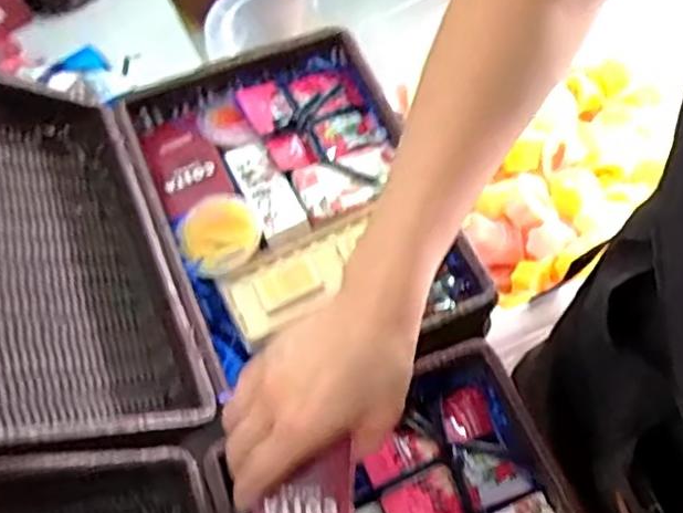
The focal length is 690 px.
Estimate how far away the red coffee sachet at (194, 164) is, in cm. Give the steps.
Opposite edges: (164, 121), (200, 202)
Real span ≈ 7.4 cm
Apparent span = √((200 − 164)² + (202 − 121)²) = 89 px
Depth = focal length × real span ÷ apparent span = 690 × 7.4 ÷ 89 = 57.4 cm
